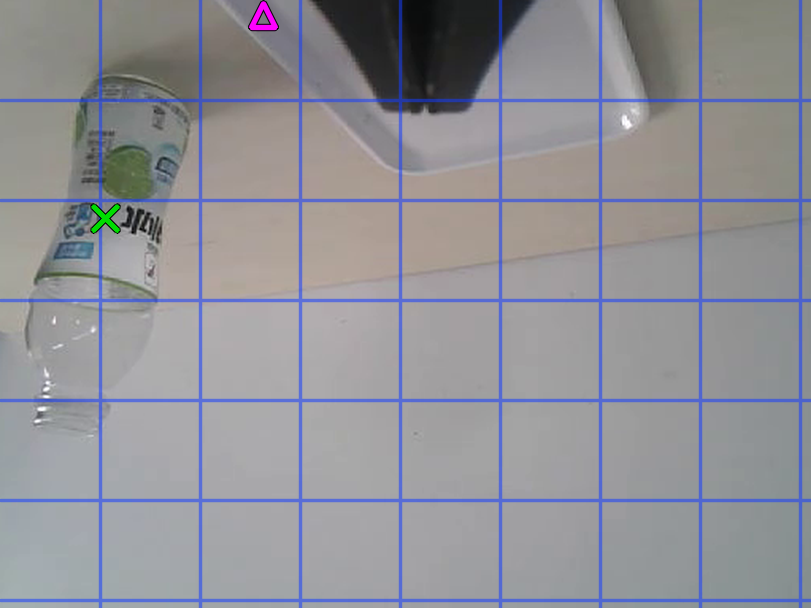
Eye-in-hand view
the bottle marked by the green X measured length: 22 centimeters.
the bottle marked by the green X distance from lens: 47 centimeters.
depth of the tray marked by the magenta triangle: 44 centimeters.
